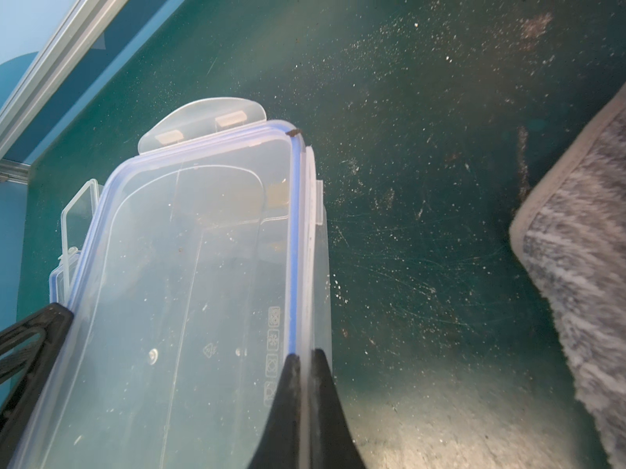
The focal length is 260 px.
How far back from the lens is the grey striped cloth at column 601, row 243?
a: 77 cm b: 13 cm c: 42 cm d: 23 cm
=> b
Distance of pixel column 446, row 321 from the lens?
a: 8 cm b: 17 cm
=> b
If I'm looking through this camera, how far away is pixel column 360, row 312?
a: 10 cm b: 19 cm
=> b
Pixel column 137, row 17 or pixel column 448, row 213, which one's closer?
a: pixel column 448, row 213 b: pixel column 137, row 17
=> a
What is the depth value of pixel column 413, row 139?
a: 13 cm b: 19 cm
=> b
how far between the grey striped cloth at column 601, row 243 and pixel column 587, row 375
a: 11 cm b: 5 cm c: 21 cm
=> b
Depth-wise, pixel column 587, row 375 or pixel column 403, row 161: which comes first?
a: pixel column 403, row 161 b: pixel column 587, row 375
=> b
